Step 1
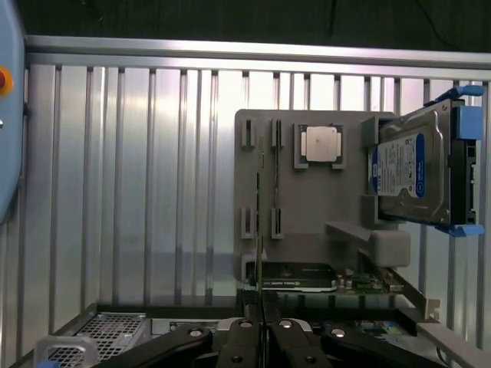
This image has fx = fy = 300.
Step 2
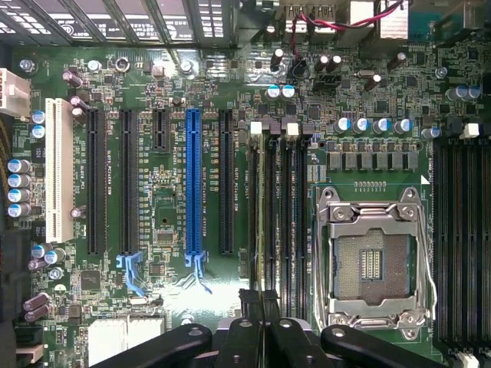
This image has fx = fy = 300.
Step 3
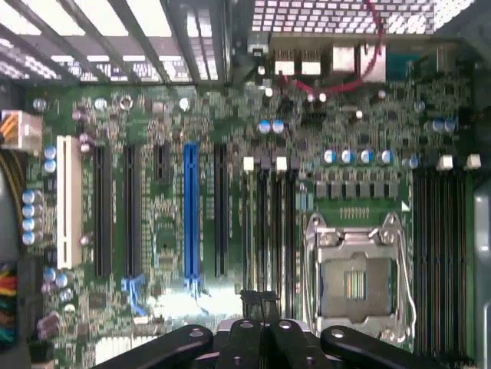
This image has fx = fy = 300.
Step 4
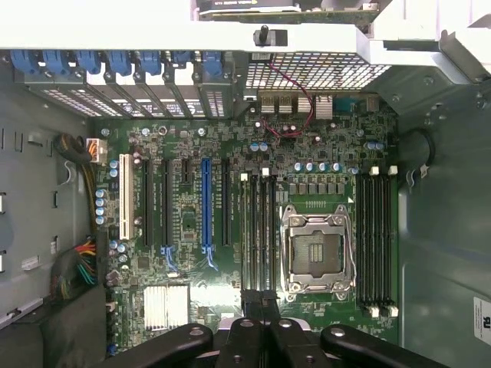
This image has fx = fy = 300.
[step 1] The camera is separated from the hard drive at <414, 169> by 0.281 m.
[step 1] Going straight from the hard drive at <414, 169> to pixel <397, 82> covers 0.179 m.
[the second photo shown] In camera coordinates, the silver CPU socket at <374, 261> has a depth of 0.200 m.
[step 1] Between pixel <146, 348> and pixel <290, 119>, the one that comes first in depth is pixel <146, 348>.
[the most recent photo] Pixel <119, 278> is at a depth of 0.318 m.
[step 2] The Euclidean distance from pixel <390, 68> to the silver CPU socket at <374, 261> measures 0.130 m.
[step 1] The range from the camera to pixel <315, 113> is 0.384 m.
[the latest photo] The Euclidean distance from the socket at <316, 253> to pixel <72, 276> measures 0.238 m.
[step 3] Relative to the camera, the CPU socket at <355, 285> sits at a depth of 0.217 m.
